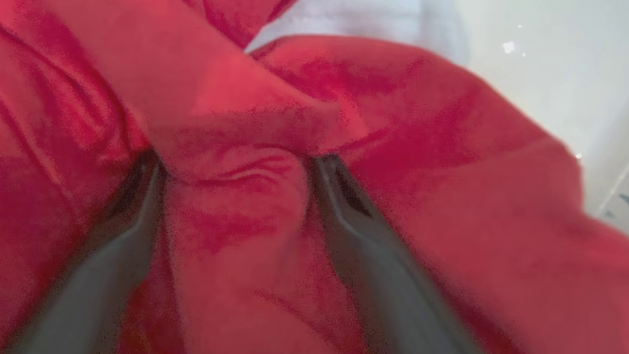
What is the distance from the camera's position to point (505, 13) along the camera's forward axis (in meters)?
0.102

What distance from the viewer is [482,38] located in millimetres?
105

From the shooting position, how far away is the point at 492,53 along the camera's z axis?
4.17 inches

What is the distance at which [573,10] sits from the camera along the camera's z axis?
4.02 inches

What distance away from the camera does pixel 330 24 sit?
0.102 m

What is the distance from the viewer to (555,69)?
108mm

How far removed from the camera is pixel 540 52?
106mm

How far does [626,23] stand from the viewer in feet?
0.338
